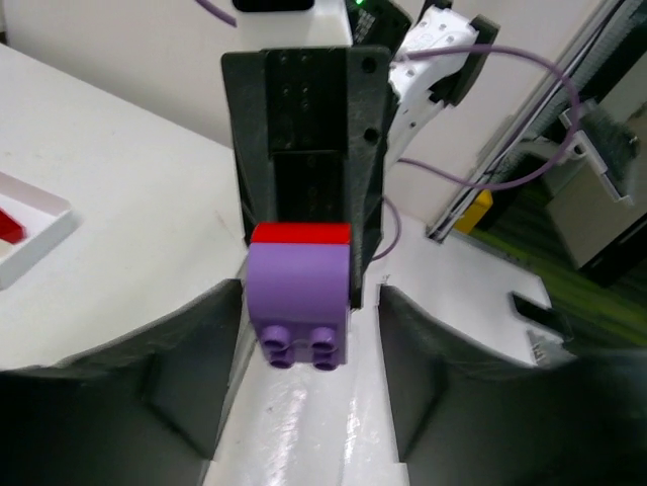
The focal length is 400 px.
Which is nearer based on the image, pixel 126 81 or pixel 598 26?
pixel 598 26

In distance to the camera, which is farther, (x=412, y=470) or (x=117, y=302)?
(x=117, y=302)

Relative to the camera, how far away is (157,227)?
2.030 ft

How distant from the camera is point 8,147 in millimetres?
615

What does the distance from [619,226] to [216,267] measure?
12.054ft

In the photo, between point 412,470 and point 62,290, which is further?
point 62,290

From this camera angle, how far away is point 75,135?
69.6 cm

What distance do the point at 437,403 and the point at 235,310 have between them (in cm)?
8.7

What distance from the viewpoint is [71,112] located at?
73.4 centimetres

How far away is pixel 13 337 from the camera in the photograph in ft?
1.399

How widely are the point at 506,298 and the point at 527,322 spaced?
6.5 cm

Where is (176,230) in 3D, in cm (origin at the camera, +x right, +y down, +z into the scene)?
(-23.4, -2.6, 63.2)

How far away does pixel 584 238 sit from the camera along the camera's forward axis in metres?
3.500

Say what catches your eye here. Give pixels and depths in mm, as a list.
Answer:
- purple brick (299, 304): 122 mm

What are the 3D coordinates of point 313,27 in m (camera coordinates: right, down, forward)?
(-0.005, -0.112, 0.202)

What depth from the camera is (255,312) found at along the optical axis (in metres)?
0.124

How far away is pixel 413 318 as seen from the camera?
0.105 metres

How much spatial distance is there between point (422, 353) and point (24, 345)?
0.493 metres
